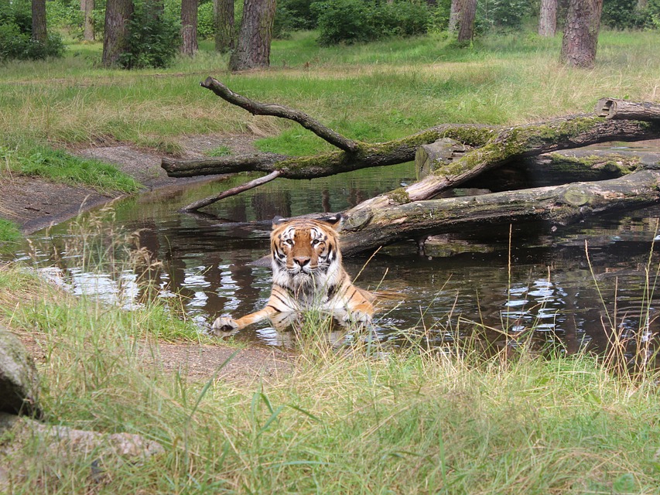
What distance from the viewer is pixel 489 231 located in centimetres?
980

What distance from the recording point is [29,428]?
3.05 m

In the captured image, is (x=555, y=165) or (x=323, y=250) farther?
(x=555, y=165)

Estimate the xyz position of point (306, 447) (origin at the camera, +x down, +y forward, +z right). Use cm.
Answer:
(77, 317, -9)

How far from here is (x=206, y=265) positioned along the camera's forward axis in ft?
29.0

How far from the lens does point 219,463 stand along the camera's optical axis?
2.96 metres

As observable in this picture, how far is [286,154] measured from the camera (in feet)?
51.6

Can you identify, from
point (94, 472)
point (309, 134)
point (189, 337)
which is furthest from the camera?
point (309, 134)

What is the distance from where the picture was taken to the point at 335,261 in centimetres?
697

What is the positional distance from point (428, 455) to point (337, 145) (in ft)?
25.6

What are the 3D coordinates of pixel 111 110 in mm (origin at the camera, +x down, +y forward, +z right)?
(-2649, 15810, -4232)

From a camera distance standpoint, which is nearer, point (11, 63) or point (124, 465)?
point (124, 465)

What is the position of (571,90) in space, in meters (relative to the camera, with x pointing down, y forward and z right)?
(-3.55, 18.57, 5.47)

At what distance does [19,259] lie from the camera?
8.43 m

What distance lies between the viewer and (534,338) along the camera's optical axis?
20.0 ft

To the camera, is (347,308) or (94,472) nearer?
(94,472)

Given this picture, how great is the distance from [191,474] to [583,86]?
17715 mm

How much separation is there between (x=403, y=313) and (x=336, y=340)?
948 millimetres

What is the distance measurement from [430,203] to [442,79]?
13219 millimetres

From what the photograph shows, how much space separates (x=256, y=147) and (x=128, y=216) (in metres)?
4.99

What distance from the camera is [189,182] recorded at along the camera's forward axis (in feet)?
49.4

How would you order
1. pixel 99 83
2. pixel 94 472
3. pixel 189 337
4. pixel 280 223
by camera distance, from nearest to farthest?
pixel 94 472 → pixel 189 337 → pixel 280 223 → pixel 99 83

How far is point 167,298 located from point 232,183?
815 centimetres
